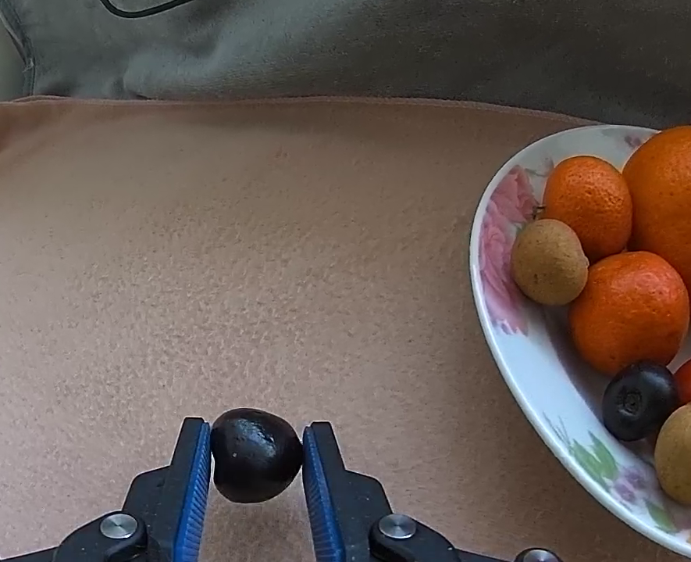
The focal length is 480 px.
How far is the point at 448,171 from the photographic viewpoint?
0.725 ft

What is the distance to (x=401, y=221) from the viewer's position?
0.20 m

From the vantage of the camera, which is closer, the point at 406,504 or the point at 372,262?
the point at 406,504

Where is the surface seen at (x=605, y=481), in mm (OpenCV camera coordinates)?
(64, 45, 95)

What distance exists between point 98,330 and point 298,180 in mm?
119

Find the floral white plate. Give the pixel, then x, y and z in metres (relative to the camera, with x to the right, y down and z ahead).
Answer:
(545, 398), at (0.053, 0.029, 0.115)

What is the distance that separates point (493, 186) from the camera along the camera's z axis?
166mm

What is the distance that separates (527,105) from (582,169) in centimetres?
9.7

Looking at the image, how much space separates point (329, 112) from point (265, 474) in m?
0.21

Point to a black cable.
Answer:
(132, 14)

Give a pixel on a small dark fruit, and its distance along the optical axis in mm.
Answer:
(255, 466), 112 mm

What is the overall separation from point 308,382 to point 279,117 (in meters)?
0.18

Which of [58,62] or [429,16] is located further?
[58,62]

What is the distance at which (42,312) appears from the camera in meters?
0.20

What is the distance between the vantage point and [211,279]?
0.20 meters

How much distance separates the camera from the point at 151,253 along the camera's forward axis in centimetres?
21.6

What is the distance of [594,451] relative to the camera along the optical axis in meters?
0.10

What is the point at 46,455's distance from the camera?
0.15 m

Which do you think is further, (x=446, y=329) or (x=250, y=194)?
(x=250, y=194)

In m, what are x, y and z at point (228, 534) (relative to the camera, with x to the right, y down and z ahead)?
(-0.032, 0.075, 0.125)
